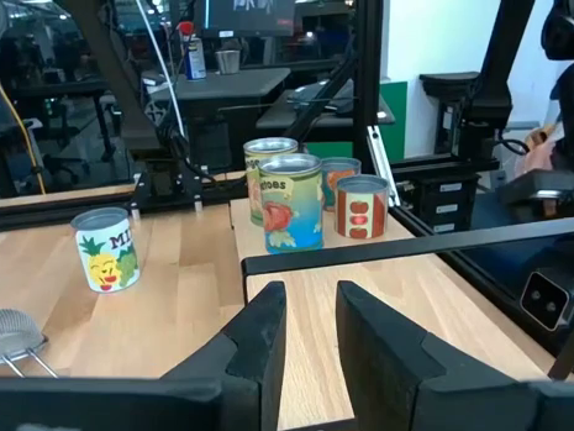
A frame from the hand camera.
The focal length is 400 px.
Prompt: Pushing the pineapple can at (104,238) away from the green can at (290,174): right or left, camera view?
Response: left

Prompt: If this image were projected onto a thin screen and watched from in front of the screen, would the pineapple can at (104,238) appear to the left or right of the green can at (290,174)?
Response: left

